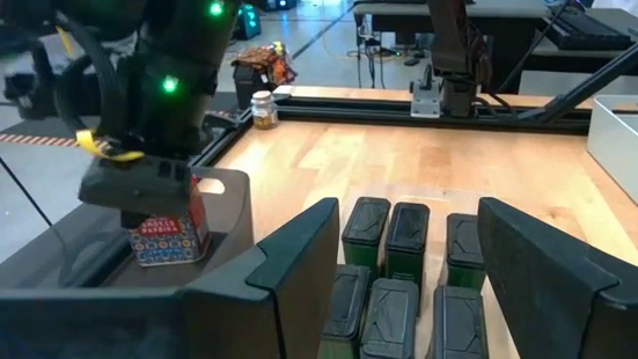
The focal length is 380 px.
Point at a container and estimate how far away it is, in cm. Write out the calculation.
Position in the image: (387, 341)
Endpoints: (368, 318), (415, 322)
Size in the image = √((415 − 368)² + (322 − 318)²) = 47 px
Physical size ≈ 2.9 cm
Depth = focal length × physical size ÷ size in the image = 380 × 2.9 ÷ 47 = 23.4 cm
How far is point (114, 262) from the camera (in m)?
0.38
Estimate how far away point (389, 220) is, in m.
0.33
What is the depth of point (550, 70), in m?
0.89
